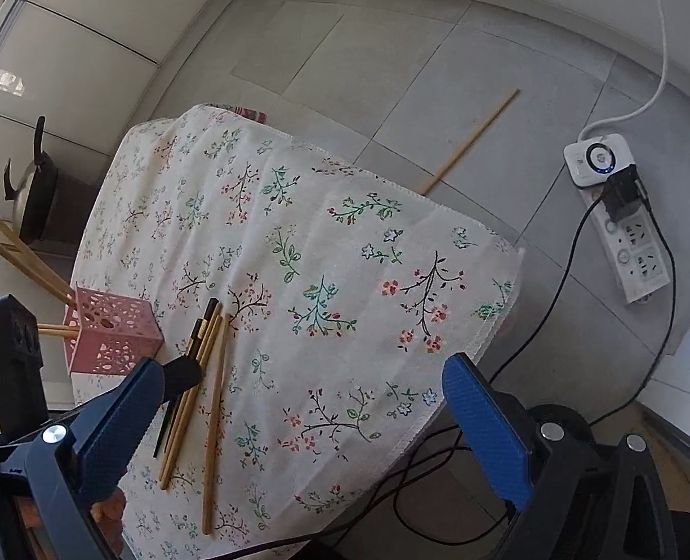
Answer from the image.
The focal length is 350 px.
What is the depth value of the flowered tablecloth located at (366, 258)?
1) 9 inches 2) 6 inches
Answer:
1
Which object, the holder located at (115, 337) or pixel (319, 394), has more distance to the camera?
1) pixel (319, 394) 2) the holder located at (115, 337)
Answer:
2
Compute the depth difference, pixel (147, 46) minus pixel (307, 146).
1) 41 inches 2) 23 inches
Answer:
2
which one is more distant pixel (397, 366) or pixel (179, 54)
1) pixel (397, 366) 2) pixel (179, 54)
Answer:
2
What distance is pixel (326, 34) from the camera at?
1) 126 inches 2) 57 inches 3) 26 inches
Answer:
3
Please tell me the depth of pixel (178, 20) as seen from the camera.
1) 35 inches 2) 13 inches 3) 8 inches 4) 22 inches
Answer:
1
